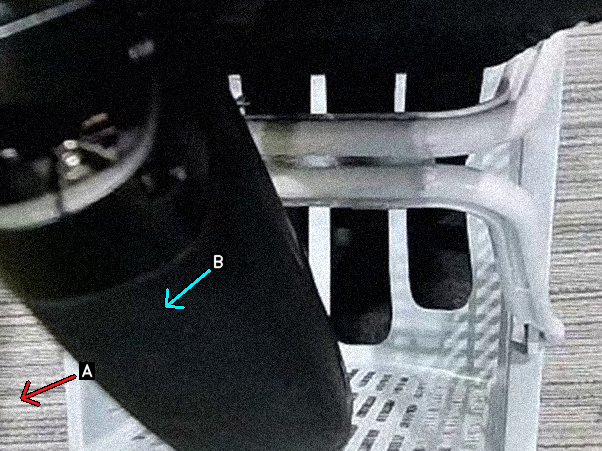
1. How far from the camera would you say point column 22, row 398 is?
The camera is 64 cm from point column 22, row 398.
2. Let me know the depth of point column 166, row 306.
Depth: 6 cm.
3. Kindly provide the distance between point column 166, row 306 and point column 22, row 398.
The distance is about 68 cm.
